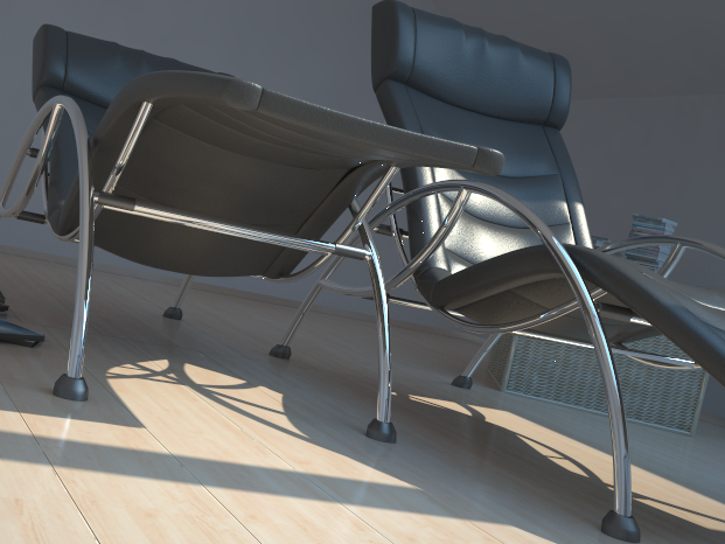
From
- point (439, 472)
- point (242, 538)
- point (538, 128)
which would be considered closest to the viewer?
point (242, 538)

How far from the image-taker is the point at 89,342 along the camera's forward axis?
9.55ft

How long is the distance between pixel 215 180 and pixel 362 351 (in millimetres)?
1934

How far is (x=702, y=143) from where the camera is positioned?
202 inches

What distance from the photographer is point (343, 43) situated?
231 inches

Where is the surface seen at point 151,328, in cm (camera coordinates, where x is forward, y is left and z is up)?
(354, 73, -20)

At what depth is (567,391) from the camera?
161 inches

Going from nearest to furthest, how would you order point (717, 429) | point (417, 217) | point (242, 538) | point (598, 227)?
point (242, 538) < point (417, 217) < point (717, 429) < point (598, 227)

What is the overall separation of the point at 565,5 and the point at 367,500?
155 inches

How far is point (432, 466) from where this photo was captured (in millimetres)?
2310

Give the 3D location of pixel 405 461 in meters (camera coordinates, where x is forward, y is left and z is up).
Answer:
(2.29, -0.09, -0.42)

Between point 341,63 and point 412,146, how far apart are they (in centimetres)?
397

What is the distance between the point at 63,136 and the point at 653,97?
134 inches

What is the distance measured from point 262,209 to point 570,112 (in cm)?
369

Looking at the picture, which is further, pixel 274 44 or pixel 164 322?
pixel 274 44

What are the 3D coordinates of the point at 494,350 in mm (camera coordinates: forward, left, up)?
(4693, -585, -352)

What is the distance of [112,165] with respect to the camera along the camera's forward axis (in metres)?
2.53

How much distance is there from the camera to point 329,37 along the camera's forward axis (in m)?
5.83

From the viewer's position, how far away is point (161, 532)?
1.40 meters

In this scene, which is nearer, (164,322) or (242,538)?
(242,538)

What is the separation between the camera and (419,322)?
6.34 m

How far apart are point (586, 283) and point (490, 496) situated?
64cm

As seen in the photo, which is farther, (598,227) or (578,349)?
(598,227)
